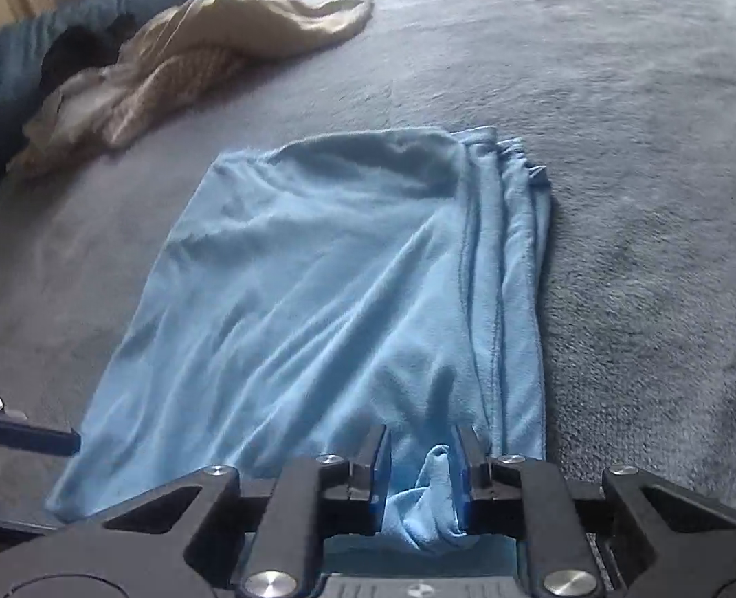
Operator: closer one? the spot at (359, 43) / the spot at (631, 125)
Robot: spot at (631, 125)
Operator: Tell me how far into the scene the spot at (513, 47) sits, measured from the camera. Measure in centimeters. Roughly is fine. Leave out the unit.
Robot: 46
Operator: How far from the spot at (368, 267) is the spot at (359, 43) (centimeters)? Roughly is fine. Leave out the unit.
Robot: 42
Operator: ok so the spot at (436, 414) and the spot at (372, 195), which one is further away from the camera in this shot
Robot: spot at (372, 195)
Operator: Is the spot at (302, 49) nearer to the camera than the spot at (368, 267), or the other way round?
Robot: spot at (368, 267)
